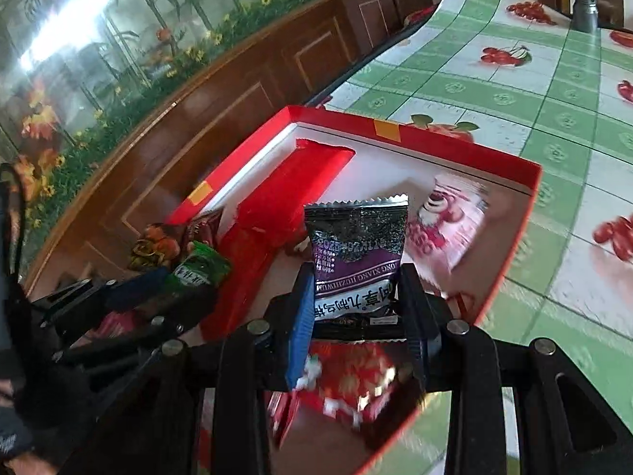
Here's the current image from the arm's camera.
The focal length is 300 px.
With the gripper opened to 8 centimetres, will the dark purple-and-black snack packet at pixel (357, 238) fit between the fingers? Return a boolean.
True

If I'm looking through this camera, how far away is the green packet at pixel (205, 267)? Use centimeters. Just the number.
17.3

